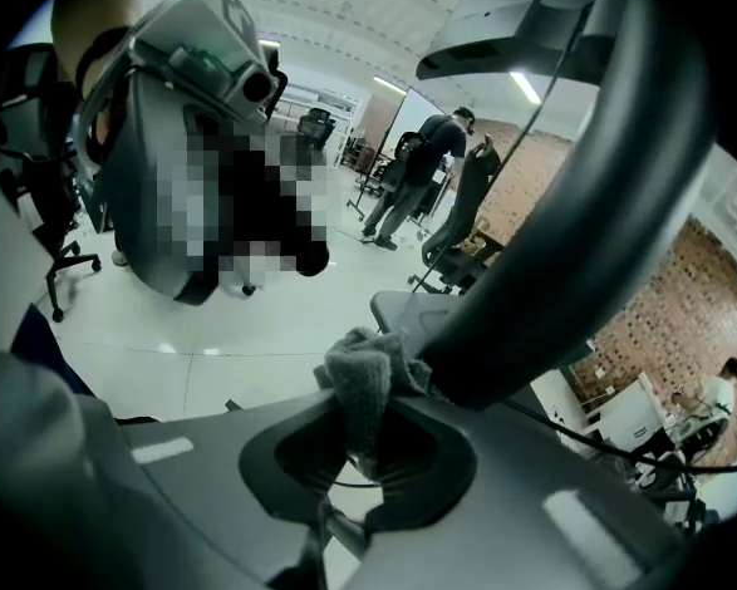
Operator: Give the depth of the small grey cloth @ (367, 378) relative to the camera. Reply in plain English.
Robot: Maybe 0.083 meters.
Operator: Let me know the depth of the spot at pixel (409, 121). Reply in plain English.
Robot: Roughly 1.853 meters from the viewpoint.
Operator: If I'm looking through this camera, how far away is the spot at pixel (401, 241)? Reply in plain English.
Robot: I'd estimate 2.363 meters.
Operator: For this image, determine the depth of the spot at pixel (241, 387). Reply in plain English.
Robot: Looks like 0.573 meters.
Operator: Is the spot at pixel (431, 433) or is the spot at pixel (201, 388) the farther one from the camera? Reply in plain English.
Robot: The spot at pixel (201, 388) is farther.
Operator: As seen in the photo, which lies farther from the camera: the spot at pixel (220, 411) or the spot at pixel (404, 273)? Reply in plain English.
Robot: It's the spot at pixel (404, 273).
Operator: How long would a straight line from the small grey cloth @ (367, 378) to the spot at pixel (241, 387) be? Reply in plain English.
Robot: About 0.734 meters apart.
